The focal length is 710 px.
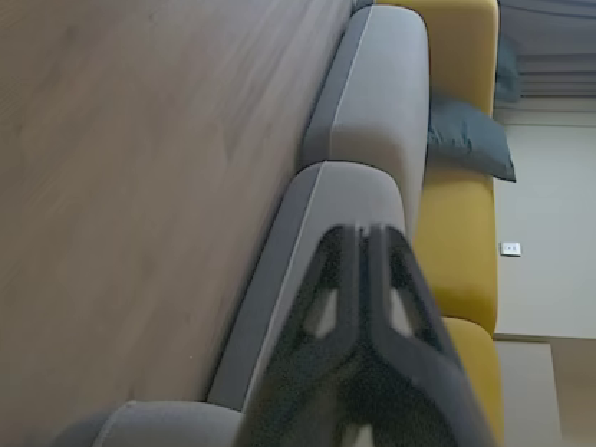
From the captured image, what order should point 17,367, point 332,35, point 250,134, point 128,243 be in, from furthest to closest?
point 332,35 → point 250,134 → point 128,243 → point 17,367

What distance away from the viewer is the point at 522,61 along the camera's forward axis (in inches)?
146.13

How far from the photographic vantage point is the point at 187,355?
1.366m

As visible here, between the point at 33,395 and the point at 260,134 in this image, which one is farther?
the point at 260,134

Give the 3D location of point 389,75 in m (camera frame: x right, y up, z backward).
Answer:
(0.303, 0.498, -2.306)

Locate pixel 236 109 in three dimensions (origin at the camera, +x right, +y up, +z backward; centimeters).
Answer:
(-13.8, 25.4, -156.9)

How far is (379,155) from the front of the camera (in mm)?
2042

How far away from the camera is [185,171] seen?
4.321ft

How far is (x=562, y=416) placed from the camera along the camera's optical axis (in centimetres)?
252.9

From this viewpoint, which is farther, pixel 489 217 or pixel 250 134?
pixel 489 217

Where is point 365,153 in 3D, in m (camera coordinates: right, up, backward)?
(0.195, 0.208, -2.041)

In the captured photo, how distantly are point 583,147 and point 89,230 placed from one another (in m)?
2.983

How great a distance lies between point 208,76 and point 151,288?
439 millimetres

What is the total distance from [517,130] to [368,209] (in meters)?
2.117

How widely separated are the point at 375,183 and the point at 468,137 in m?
1.093

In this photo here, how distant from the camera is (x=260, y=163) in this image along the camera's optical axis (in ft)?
5.780

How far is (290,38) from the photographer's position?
77.96 inches

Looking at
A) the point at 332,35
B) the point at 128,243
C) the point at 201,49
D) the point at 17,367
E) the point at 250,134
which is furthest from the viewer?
the point at 332,35

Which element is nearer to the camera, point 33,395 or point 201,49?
point 33,395

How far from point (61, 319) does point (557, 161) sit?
289.9 centimetres

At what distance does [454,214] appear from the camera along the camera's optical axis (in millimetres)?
2562

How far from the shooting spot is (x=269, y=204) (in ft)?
6.088

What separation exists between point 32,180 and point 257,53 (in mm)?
924
